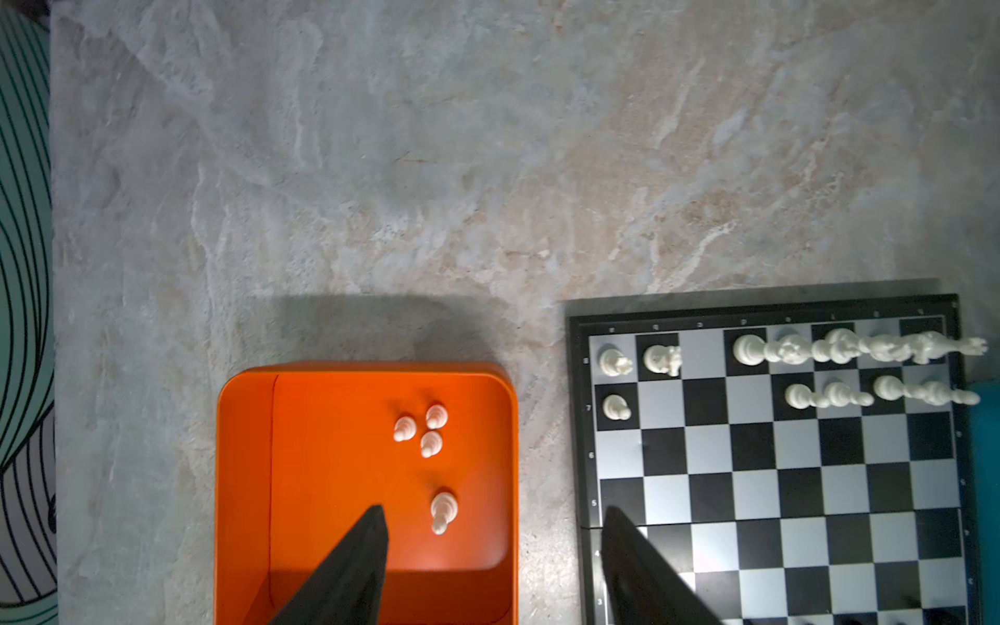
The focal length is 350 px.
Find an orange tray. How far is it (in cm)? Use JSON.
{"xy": [310, 461], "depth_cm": 26.9}
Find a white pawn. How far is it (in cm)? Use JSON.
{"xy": [404, 433], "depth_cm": 25.1}
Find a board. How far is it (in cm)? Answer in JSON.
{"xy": [807, 513], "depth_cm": 25.0}
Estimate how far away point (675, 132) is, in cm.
27.6
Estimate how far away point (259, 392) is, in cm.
25.2
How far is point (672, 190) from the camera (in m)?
0.274
